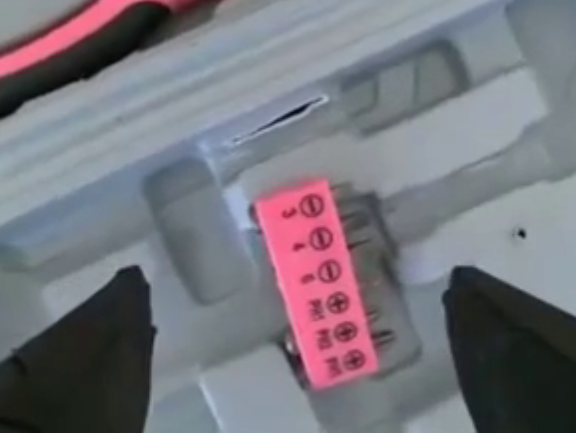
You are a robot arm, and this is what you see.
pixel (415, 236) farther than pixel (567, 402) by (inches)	3.3
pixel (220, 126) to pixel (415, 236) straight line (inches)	2.1
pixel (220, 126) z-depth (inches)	6.1
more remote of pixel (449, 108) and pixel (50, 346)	pixel (449, 108)
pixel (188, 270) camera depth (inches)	6.2
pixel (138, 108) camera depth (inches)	6.1
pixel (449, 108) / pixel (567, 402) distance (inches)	3.8
